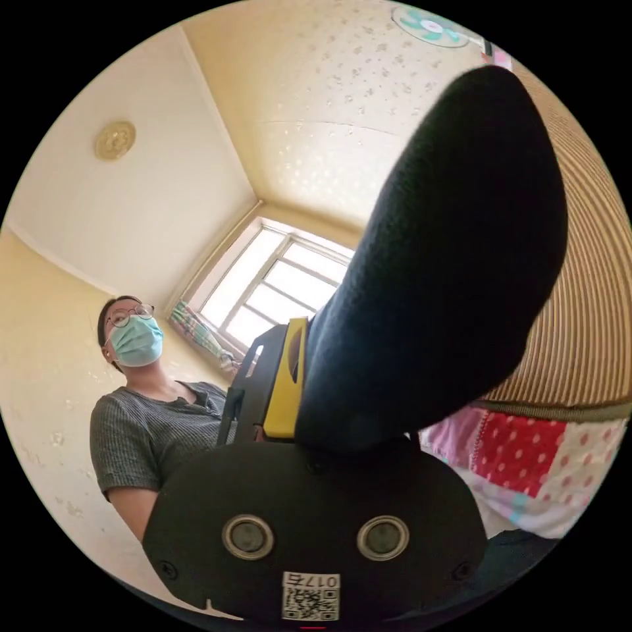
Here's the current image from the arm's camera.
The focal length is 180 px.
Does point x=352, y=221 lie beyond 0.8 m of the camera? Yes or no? yes
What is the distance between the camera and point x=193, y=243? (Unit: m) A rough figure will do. Looks like 2.1 m.
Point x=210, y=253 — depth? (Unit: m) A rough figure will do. That's 2.3 m.
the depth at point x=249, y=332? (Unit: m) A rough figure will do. Depth: 2.2 m.
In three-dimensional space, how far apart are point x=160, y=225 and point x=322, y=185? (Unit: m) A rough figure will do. Roughly 1.9 m.
